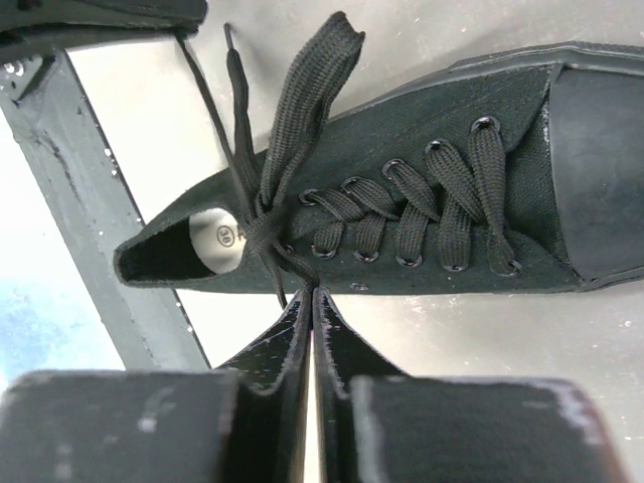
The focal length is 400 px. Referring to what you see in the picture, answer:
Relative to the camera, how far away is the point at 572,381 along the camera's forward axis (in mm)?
175

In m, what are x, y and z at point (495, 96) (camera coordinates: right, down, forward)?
(0.056, -0.048, 0.127)

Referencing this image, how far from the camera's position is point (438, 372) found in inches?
8.26

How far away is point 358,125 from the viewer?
158mm

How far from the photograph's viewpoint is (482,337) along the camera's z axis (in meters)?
0.192

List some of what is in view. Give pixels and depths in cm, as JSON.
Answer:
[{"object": "pale insole", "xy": [215, 237], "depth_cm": 23.5}]

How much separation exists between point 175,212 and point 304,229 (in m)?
0.078

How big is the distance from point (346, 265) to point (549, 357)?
0.106 metres

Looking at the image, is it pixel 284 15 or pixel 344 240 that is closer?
pixel 344 240

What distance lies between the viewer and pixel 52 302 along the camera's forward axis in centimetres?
41.2

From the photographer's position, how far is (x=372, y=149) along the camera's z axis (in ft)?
0.500

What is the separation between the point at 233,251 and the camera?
0.231 meters

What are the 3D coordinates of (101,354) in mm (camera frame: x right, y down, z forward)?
(-220, 110, 389)

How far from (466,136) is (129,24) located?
0.144m

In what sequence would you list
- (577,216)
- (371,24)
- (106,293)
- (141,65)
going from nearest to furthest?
(577,216) → (371,24) → (141,65) → (106,293)

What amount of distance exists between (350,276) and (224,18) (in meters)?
0.159

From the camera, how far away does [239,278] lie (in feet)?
0.571

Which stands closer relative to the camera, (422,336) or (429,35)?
(429,35)
